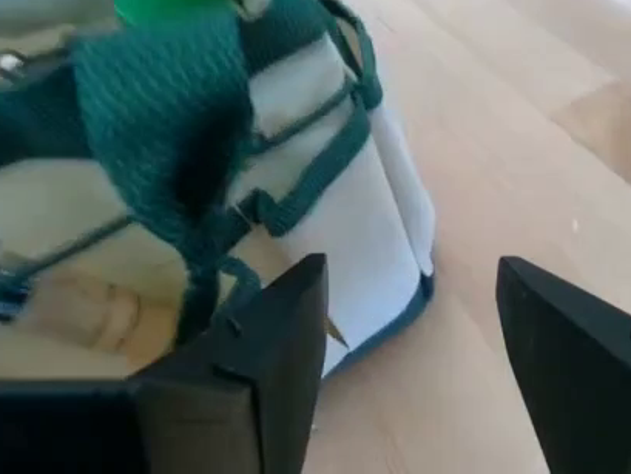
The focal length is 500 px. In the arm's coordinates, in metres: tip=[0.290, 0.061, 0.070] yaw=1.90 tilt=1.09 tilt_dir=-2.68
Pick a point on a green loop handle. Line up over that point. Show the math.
Green loop handle: pixel (173, 135)
Spot straight below the gripper: (461, 410)
Gap right in the picture ≈ -0.028 m
Gap up in the picture ≈ -0.003 m
Picture right, in the arm's axes = (cos(yaw), sin(yaw)) = (cos(1.90), sin(1.90)) = (-0.323, 0.946)
Picture up, in the arm's axes = (-sin(yaw), cos(yaw)) = (-0.946, -0.323)
Move = gap right × picture right + gap up × picture up = -0.028 × (-0.323, 0.946) + (-0.003) × (-0.946, -0.323) = (0.012, -0.026) m
New position = tip + move = (0.290, 0.061) + (0.012, -0.026) = (0.302, 0.035) m
Distance to move = √(0.012² + (-0.026)²) = 0.029 m
Lined up to begin with (within 0.02 m)? 0.029 ≥ 0.02, so no
